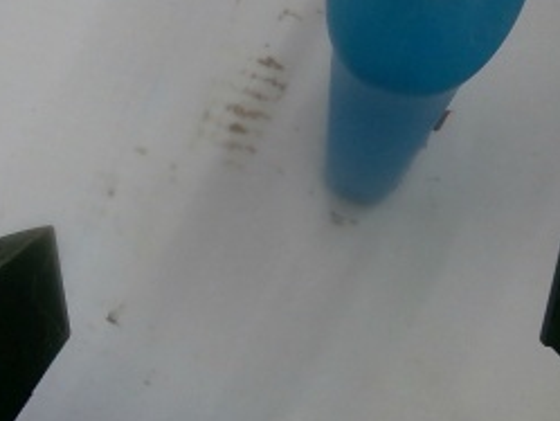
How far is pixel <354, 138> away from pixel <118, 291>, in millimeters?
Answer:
About 176 mm apart.
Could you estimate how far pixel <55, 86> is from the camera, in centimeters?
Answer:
30.9 cm from the camera.
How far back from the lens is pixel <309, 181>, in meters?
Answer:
Somewhere near 0.290 m.
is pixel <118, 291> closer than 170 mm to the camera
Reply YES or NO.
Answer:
NO
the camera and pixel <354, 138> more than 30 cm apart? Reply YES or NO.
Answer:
NO
